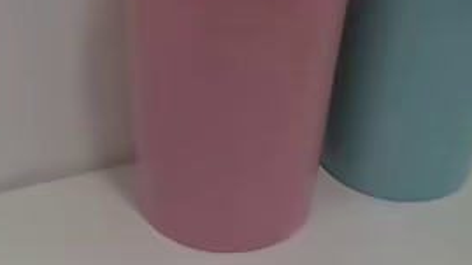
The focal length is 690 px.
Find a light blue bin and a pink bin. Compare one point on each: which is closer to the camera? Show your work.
Light blue bin: at (432, 20), depth ≈ 51.7 cm
Pink bin: at (236, 42), depth ≈ 43.9 cm
Depths: 43.9 < 51.7
Closer to the camera: pink bin
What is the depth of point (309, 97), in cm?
49.3
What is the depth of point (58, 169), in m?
0.611
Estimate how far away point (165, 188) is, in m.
0.531
